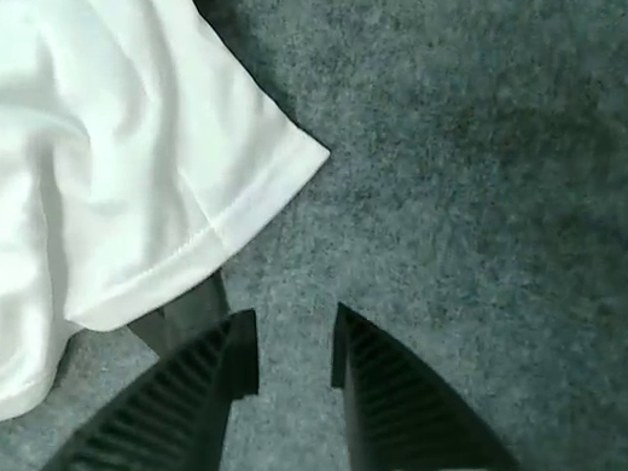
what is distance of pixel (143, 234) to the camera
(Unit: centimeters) Approx. 22.7cm.
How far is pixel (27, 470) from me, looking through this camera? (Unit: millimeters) Approx. 270mm.
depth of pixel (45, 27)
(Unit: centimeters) Approx. 20.4cm.
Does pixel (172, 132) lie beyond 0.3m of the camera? No.
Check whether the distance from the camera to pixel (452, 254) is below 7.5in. No.
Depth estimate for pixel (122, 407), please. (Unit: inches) Approx. 3.7in.
